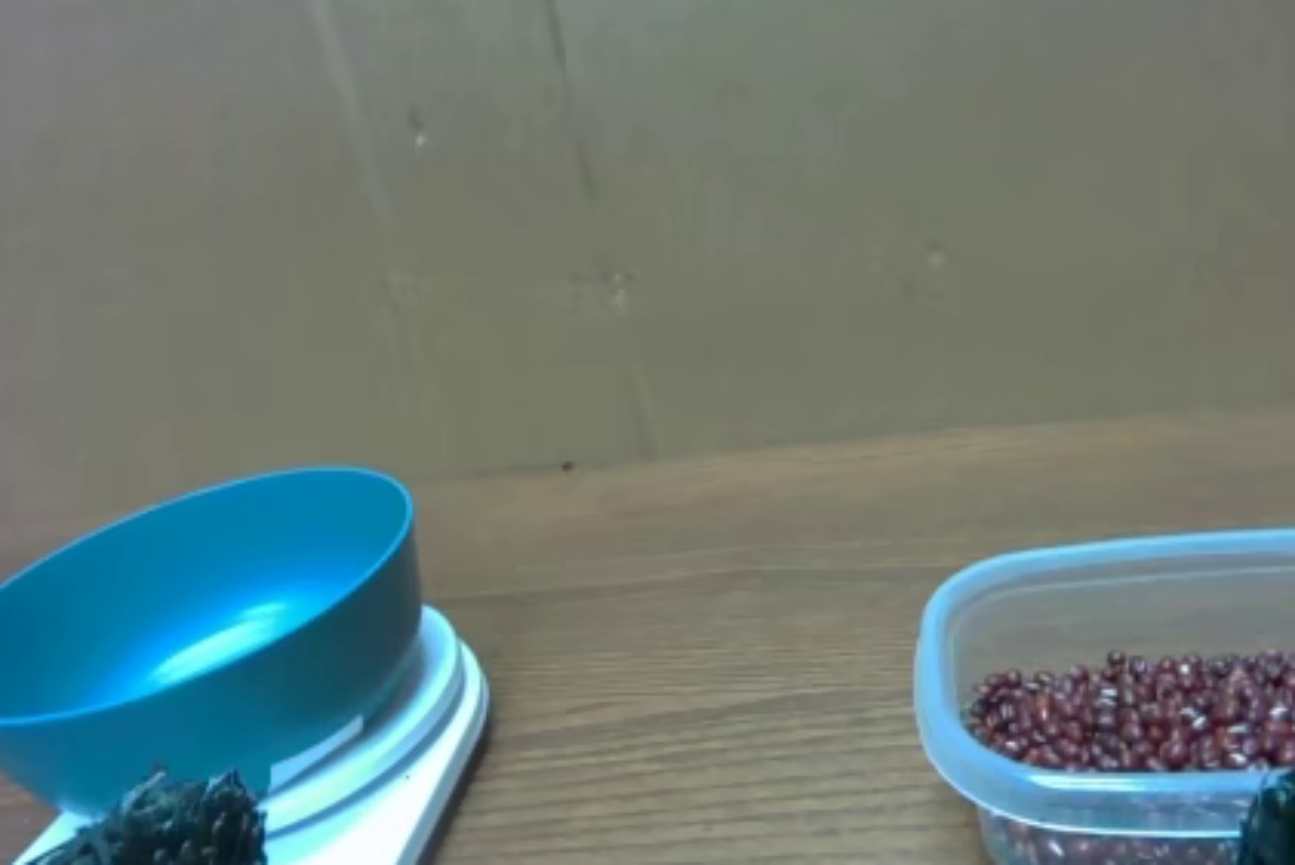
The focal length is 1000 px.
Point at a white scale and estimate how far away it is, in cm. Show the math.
Position in the image: (364, 792)
Edges: (271, 790), (417, 862)
Apparent size = √((417 − 271)² + (862 − 790)²) = 163 px
Physical size ≈ 5.7 cm
Distance = focal length × physical size ÷ apparent size = 1000 × 5.7 ÷ 163 = 35.0 cm
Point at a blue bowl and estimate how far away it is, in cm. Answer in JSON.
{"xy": [192, 641], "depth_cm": 42.7}
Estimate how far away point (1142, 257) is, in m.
0.558
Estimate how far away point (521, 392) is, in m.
0.647
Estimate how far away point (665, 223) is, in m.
0.586
